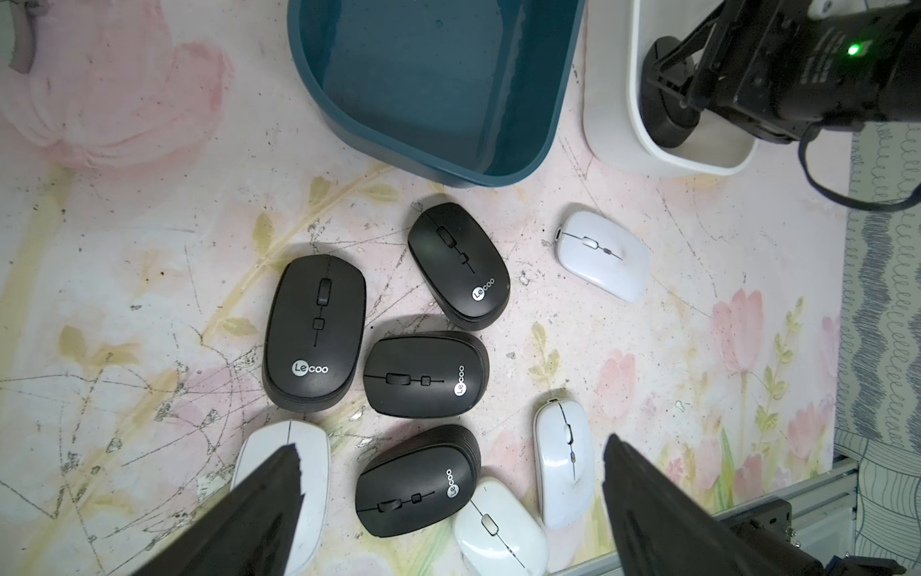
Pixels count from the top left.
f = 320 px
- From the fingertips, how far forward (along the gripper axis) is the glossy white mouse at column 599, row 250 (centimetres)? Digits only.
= 20.6
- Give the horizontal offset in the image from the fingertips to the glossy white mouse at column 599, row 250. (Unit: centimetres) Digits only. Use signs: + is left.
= -13.0
